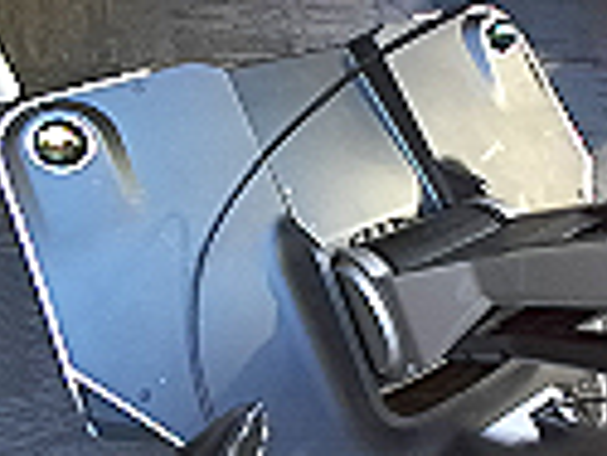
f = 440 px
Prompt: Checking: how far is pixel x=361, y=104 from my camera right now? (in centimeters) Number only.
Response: 55.3

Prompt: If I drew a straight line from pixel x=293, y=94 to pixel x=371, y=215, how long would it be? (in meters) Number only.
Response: 0.176

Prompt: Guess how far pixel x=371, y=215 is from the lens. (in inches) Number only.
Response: 19.6

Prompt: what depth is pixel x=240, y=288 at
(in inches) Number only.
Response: 16.3

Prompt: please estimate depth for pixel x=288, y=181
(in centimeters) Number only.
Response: 48.6

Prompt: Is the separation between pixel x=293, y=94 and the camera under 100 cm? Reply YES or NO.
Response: YES

